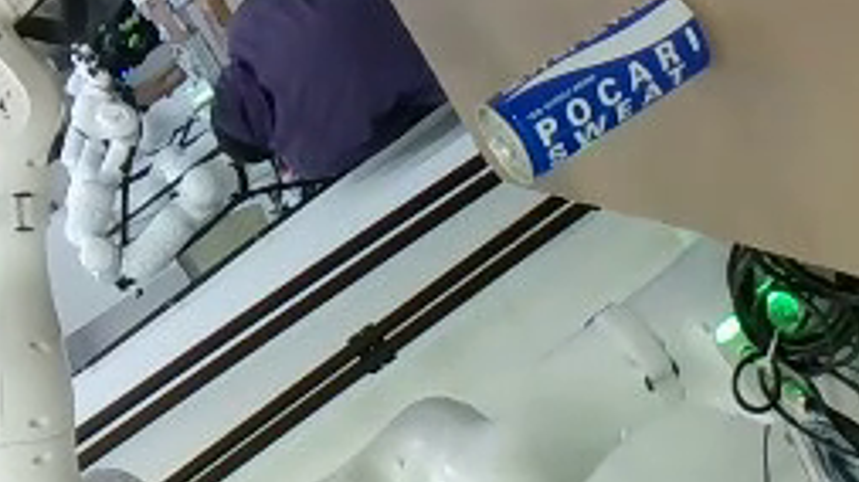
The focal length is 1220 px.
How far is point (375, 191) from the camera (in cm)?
196.9
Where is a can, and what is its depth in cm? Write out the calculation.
Location: (643, 56)
Edges: (571, 52), (616, 124)
Apparent size = √((616 - 571)² + (124 - 52)²) = 85 px
Real size ≈ 4.7 cm
Depth = focal length · real size / apparent size = 1220 · 4.7 / 85 = 67.5 cm
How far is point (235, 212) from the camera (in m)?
3.287
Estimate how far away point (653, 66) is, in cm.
66.7
